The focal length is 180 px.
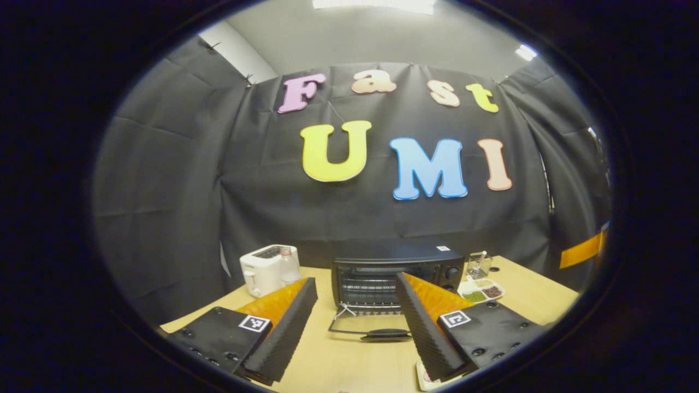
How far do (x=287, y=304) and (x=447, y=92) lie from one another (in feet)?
3.99

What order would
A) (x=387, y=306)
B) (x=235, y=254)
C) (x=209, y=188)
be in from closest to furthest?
(x=387, y=306) < (x=209, y=188) < (x=235, y=254)

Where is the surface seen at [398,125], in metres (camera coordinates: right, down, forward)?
(0.243, -0.422, 0.770)

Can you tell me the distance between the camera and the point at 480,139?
0.69 m

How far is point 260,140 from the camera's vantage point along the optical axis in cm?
84.1

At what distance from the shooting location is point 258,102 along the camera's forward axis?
0.88 m

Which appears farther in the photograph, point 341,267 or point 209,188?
point 209,188

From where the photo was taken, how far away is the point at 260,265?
44.4cm

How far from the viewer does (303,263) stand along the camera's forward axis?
80.0 centimetres

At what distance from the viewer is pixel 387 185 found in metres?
0.76

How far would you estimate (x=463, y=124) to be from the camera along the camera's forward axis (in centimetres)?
71.6

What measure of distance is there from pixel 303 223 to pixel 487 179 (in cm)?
94.7

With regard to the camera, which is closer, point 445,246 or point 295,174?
point 445,246

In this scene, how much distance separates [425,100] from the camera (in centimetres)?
75.3

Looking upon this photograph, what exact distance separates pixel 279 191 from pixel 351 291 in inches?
24.05

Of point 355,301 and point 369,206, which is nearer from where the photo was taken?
point 355,301

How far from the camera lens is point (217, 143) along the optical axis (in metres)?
0.73

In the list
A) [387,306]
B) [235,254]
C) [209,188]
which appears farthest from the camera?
[235,254]

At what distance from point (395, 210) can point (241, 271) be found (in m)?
0.94

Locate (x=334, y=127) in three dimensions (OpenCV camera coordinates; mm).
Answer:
(-78, -416, 807)

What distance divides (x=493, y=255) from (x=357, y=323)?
783mm

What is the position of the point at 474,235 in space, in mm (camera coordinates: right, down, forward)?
(599, 193, 667)

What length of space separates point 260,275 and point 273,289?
0.253ft
